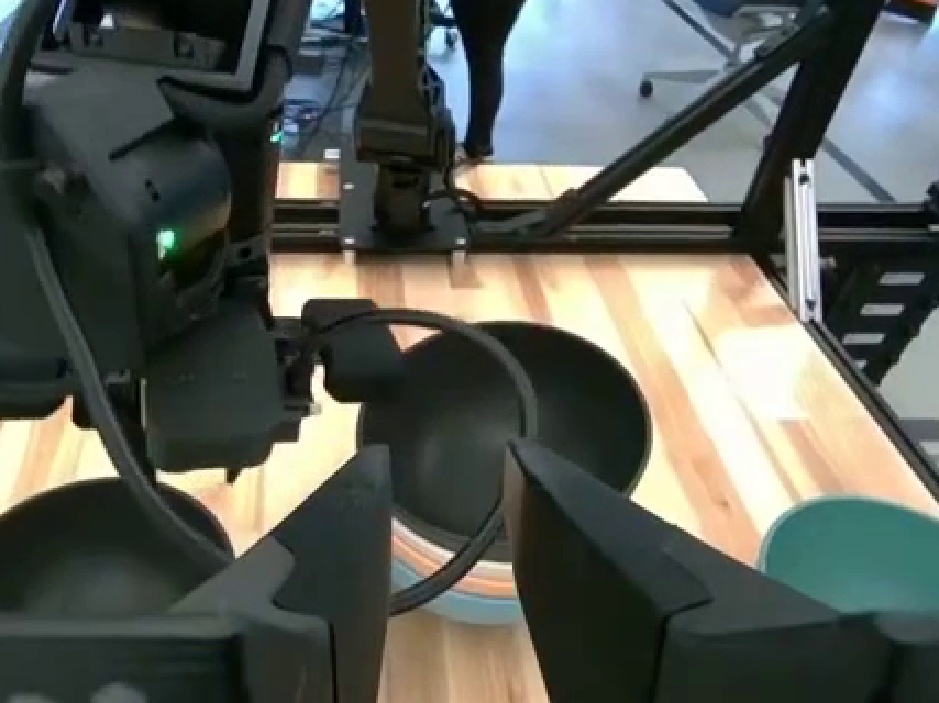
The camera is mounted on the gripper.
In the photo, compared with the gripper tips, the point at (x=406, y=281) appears higher.
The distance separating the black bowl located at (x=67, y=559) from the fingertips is 35.1 centimetres.
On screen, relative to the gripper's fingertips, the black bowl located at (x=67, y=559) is lower.
